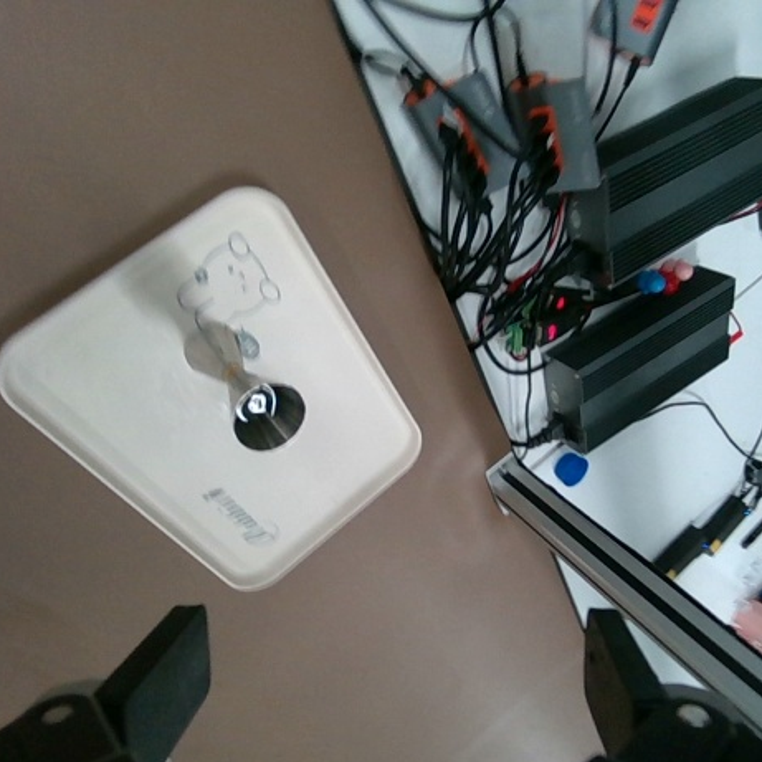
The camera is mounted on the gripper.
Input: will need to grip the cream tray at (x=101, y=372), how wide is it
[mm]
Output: 223
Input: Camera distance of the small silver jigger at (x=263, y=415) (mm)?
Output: 380
